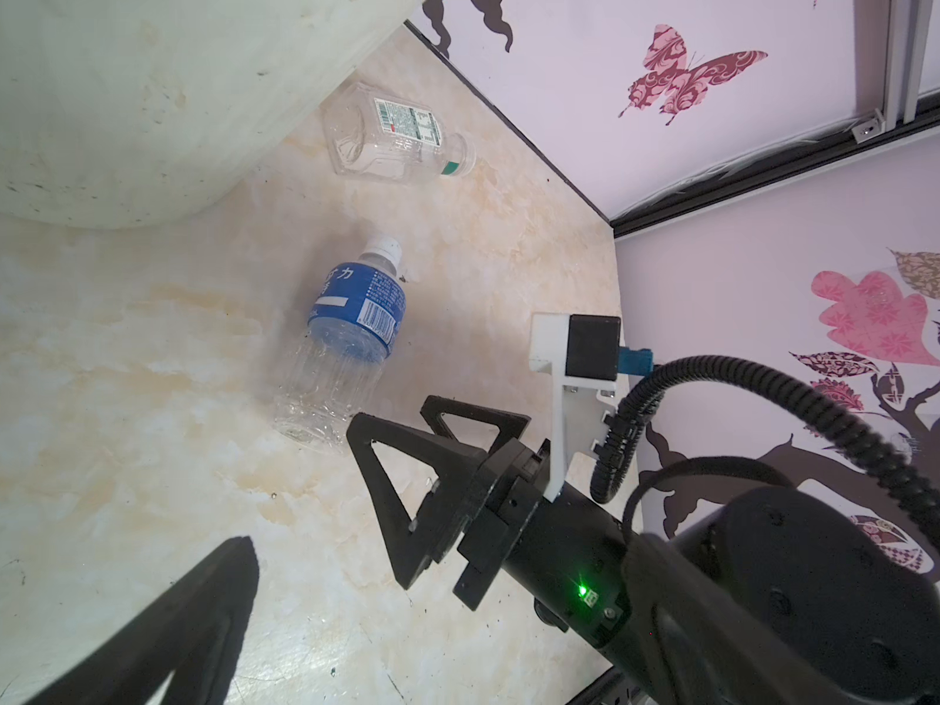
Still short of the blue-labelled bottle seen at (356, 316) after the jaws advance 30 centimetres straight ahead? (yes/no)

no

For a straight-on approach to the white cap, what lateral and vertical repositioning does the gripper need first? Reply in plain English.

Needs 4.0 centimetres left and 0.7 centimetres up to point at the white cap.

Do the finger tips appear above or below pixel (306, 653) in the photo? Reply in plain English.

The finger tips appear above pixel (306, 653) in the photo.

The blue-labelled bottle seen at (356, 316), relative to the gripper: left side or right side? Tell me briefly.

Easy: left.

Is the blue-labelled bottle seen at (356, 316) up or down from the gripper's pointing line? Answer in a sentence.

To aim directly at the blue-labelled bottle seen at (356, 316), the end effector must shift, in its own frame, down.

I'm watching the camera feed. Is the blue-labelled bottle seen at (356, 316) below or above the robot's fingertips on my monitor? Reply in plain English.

In the photo, the blue-labelled bottle seen at (356, 316) is above the robot's fingertips.

